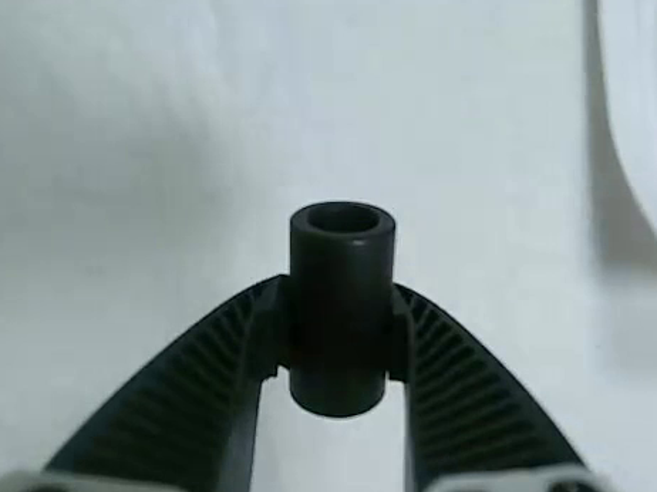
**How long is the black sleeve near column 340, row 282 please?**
approximately 44 millimeters

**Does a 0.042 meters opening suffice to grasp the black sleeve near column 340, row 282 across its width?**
yes

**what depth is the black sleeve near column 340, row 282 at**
approximately 120 millimeters

